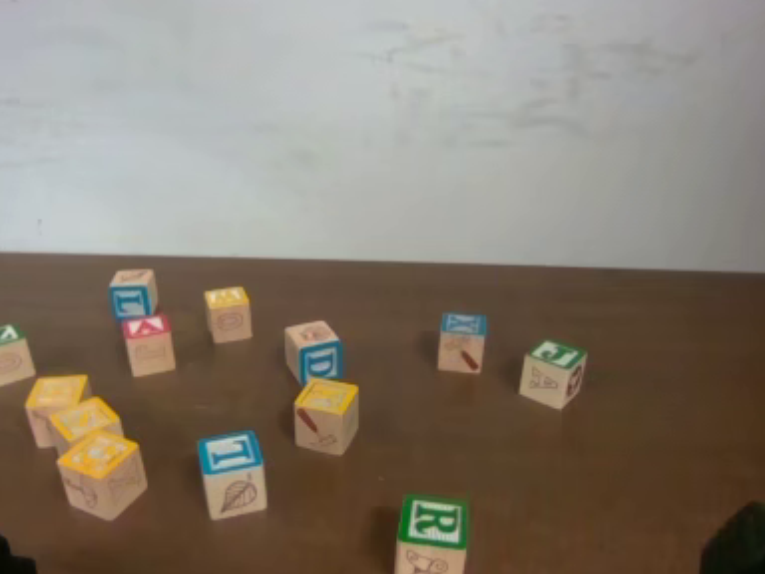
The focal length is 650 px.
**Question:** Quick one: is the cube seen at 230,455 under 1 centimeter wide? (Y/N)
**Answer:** N

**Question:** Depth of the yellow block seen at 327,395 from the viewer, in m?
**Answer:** approximately 0.381 meters

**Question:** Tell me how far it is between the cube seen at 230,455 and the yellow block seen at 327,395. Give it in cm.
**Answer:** approximately 7.4 centimeters

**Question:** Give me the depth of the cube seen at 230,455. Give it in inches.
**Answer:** approximately 13.1 inches

